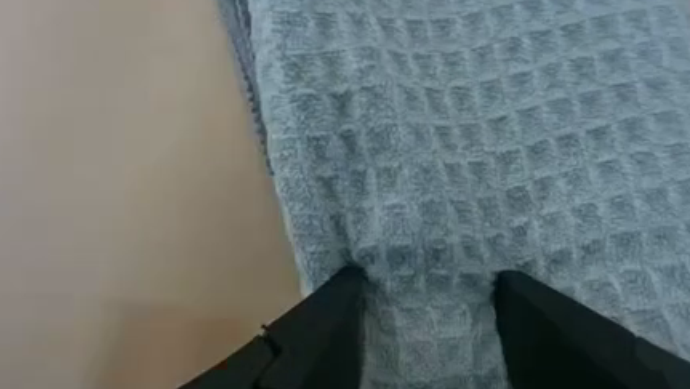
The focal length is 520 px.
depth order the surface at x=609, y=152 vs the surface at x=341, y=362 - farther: the surface at x=609, y=152
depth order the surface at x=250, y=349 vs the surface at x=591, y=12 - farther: the surface at x=591, y=12
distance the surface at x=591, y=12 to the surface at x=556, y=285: 6.4 cm
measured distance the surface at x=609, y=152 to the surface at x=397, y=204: 4.9 cm
